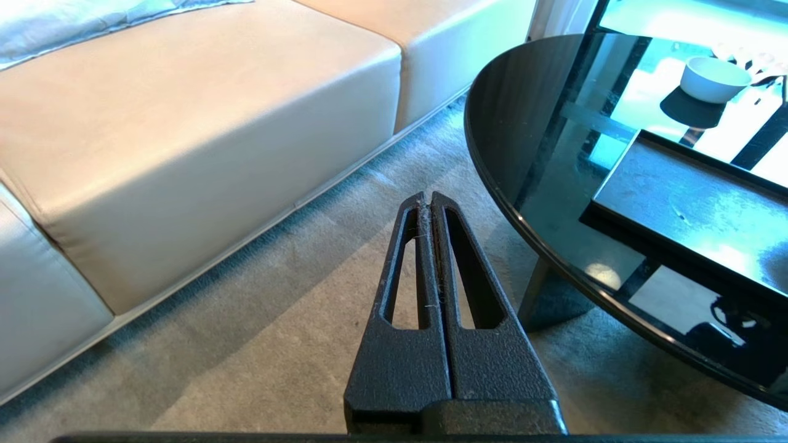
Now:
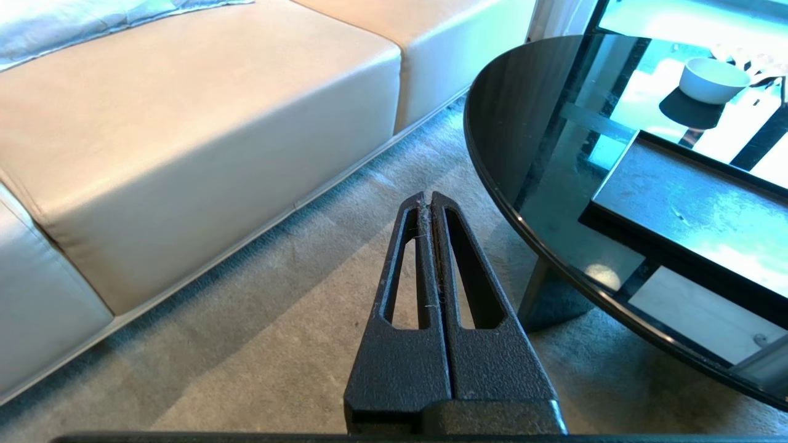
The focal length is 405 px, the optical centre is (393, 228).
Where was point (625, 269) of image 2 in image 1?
[625, 268]
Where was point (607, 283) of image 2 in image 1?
[607, 283]
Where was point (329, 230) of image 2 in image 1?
[329, 229]
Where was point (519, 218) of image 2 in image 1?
[520, 217]
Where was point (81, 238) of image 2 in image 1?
[81, 238]
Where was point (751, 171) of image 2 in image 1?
[752, 170]
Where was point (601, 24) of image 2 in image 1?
[601, 23]
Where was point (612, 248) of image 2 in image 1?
[613, 247]
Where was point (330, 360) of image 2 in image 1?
[331, 360]
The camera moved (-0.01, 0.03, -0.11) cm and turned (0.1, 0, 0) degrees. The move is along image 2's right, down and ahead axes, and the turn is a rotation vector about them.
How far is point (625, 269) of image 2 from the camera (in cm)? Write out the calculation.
Match in image 1: (625, 268)
Lens distortion: small
Without the rotation = (625, 268) rotated by (-0.1, 0, 0) degrees = (625, 269)
Shift in x = 625 - 625 = 0 px, too small to triangulate
Estimated depth ≈ 49.7 cm
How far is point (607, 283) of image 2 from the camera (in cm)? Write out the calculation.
Match in image 1: (607, 283)
Lens distortion: small
Without the rotation = (607, 283) rotated by (-0.1, 0, 0) degrees = (607, 284)
Shift in y = 284 - 283 = 1 px, too small to triangulate
Estimated depth ≈ 47.9 cm
